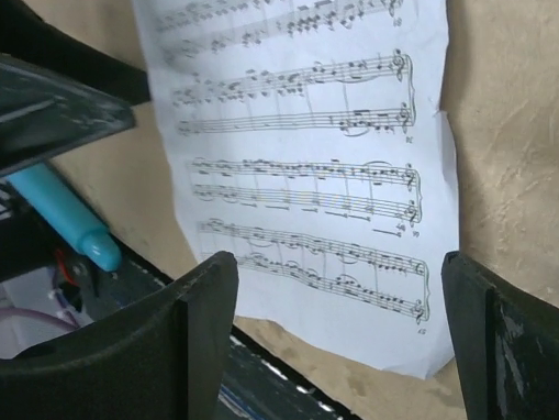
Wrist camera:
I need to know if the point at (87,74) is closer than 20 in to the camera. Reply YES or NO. YES
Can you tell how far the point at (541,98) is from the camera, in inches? 5.9 in
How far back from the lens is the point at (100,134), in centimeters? 24.8 cm
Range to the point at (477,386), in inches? 4.2 in
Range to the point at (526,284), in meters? 0.174 m
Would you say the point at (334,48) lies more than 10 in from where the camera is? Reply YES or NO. NO
